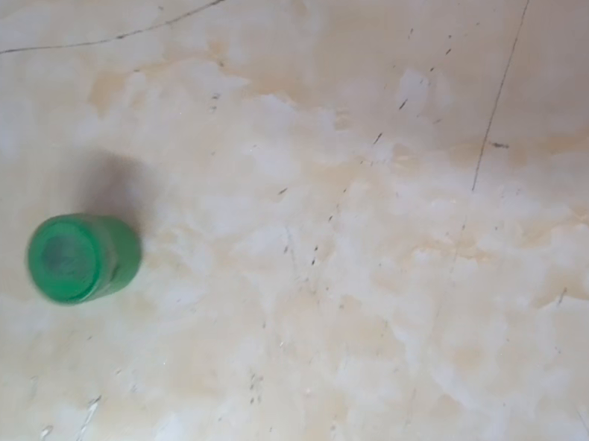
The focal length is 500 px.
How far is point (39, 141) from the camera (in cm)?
23.1
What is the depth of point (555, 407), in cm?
20.7
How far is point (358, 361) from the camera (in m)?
0.216
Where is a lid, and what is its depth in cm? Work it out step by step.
Location: (66, 254)
Opposite edges: (65, 216), (65, 302)
Apparent size = 302 − 216 = 86 px
Actual size ≈ 3.1 cm
Depth = focal length × actual size / apparent size = 500 × 3.1 / 86 = 18.0 cm
